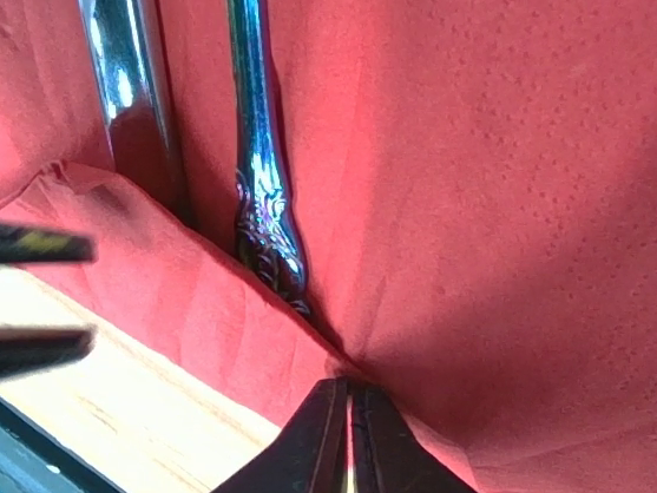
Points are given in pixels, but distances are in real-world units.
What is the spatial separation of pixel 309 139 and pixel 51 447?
285 mm

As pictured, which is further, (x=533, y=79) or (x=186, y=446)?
(x=186, y=446)

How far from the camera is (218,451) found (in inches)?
8.66

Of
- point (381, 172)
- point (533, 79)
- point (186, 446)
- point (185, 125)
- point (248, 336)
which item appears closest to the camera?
point (533, 79)

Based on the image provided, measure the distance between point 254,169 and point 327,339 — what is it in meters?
0.04

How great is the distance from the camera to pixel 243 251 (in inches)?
5.45

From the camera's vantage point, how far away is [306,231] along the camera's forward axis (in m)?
0.13

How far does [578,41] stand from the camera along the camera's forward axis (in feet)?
0.27

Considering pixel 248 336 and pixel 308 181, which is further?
pixel 248 336

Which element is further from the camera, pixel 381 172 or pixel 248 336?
pixel 248 336

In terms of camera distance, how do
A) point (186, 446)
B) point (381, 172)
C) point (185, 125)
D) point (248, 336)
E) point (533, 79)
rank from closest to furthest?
1. point (533, 79)
2. point (381, 172)
3. point (185, 125)
4. point (248, 336)
5. point (186, 446)

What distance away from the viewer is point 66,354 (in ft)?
0.40

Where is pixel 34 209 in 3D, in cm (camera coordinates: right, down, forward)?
(-6.5, -0.8, 17.1)

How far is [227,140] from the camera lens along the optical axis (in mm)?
124

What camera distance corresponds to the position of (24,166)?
6.68 inches

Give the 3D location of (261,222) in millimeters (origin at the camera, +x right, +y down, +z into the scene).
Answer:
(-11, -4, 131)

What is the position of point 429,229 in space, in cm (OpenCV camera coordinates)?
(1.5, -0.2, 10.9)

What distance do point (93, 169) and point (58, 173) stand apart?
0.01 m

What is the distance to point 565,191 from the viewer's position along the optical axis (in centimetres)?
9.3

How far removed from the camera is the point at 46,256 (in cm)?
12.1

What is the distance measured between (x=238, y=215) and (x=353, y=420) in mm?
41

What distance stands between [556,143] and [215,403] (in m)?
0.14

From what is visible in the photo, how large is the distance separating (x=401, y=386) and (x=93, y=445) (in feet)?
0.65
